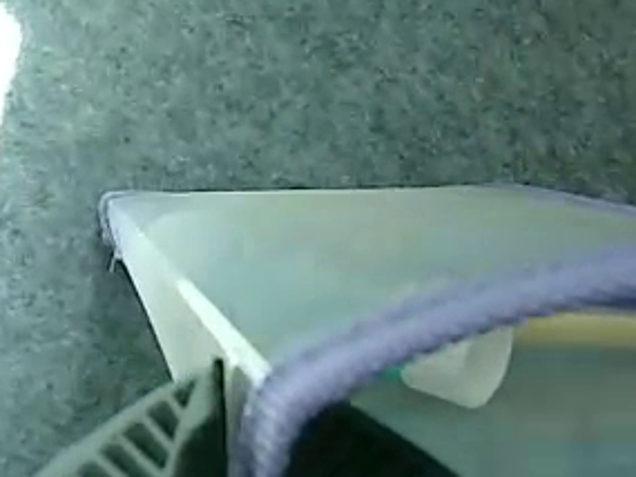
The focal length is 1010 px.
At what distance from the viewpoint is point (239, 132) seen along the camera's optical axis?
12.51 inches

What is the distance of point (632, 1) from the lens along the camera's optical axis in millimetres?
397

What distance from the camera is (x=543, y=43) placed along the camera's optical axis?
0.373 m

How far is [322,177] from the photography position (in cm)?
32.4

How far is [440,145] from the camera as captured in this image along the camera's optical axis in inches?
13.51

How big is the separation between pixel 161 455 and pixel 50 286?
0.176 meters

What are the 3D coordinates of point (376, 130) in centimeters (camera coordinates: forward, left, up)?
(33.6, -1.9, 3.6)

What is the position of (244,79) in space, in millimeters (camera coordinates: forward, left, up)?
(324, 24, 51)

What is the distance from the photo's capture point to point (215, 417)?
12.6cm

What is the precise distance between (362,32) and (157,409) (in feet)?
0.793

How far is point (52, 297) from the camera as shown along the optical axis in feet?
0.924

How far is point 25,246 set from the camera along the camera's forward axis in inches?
11.14

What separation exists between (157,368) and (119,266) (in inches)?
1.25

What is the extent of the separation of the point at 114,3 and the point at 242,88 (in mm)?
47

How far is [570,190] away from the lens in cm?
35.9

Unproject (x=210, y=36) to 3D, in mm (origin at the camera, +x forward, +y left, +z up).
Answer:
(324, 35, 65)

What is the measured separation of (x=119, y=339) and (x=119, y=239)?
0.100 feet
